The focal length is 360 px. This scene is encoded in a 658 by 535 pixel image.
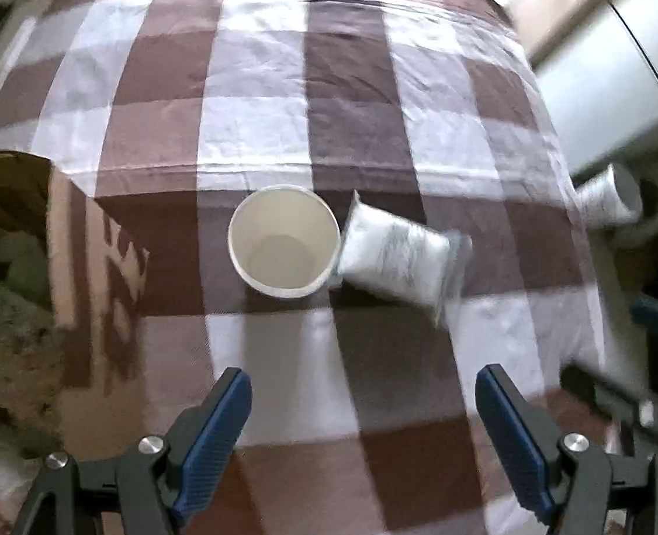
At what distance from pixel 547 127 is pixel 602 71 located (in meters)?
1.148

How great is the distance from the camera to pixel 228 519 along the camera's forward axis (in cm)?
23.6

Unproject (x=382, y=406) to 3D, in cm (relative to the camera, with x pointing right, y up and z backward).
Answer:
(4.3, -11.5, -28.1)

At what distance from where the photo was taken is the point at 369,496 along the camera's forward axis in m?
0.260

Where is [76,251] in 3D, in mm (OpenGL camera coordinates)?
(-120, 8, -140)

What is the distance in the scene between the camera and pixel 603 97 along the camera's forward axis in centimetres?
99.7

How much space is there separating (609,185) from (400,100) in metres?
1.226

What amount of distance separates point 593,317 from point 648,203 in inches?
52.04

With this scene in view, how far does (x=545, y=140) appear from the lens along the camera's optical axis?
384 mm

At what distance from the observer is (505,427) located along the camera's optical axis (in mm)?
84

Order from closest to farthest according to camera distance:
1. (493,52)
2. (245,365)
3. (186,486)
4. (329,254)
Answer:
(186,486) < (329,254) < (245,365) < (493,52)

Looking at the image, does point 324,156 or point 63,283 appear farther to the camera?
point 324,156

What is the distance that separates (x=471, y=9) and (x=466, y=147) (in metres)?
0.295

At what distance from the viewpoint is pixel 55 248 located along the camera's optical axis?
11.9 centimetres

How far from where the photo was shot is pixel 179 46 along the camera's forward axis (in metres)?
0.321

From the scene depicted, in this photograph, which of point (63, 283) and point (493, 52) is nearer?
point (63, 283)

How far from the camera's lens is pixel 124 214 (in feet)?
0.905
